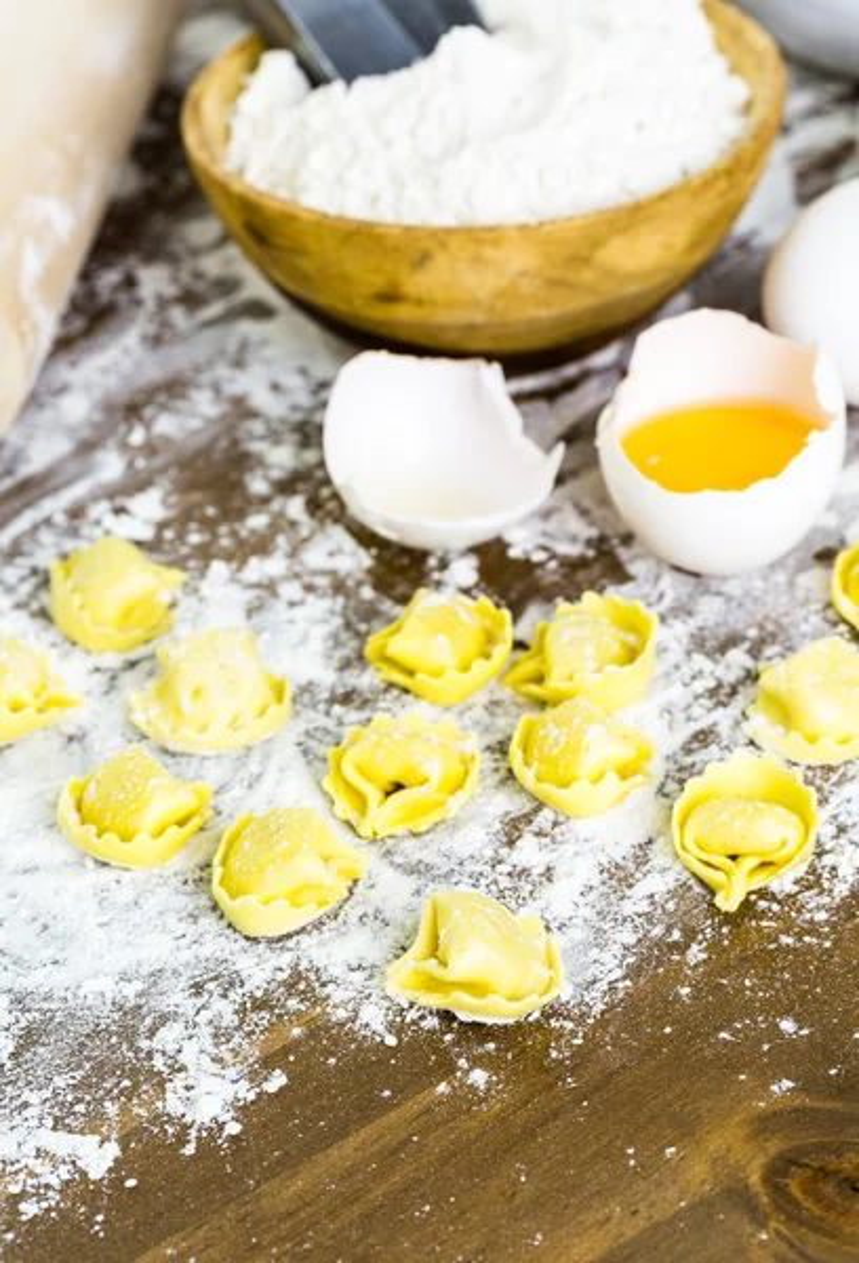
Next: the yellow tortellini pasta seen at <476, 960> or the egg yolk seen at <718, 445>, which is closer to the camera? The yellow tortellini pasta.
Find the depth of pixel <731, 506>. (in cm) 40.7 cm.
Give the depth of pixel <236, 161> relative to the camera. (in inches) 18.2 in.
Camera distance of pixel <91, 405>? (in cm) 49.0 cm.
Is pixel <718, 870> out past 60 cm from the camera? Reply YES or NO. NO.
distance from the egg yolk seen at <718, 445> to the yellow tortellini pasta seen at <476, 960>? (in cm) 11.8 cm.
